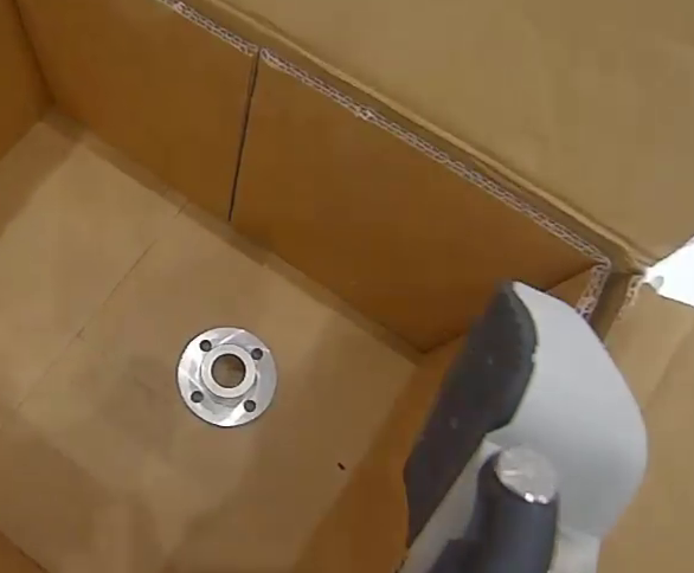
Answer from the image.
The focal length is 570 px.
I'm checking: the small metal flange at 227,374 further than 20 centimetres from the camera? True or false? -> True.
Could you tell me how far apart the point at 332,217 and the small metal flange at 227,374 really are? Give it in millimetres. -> 113 millimetres.
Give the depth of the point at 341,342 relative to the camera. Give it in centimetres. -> 35 centimetres.
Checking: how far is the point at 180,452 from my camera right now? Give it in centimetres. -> 31 centimetres.
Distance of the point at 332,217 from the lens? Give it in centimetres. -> 28 centimetres.
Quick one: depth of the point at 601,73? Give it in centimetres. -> 19 centimetres.
